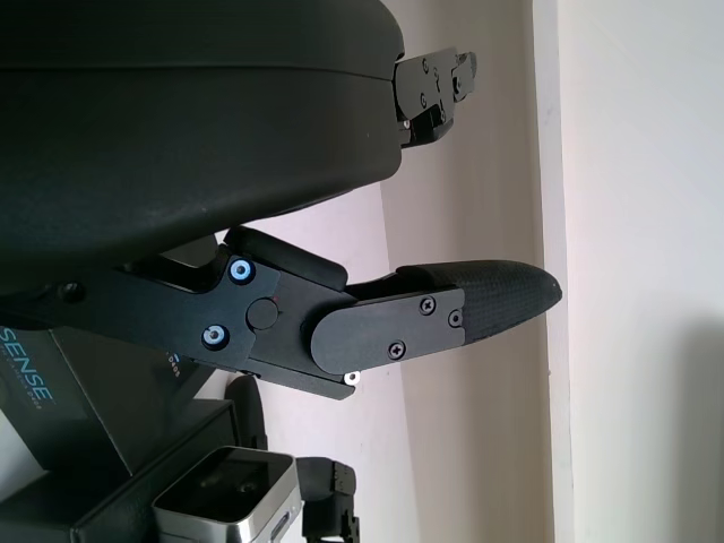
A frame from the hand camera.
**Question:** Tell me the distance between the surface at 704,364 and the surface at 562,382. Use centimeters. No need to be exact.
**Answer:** roughly 14 cm

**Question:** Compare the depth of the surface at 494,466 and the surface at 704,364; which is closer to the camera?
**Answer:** the surface at 704,364

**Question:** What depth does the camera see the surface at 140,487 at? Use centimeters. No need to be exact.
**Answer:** roughly 14 cm

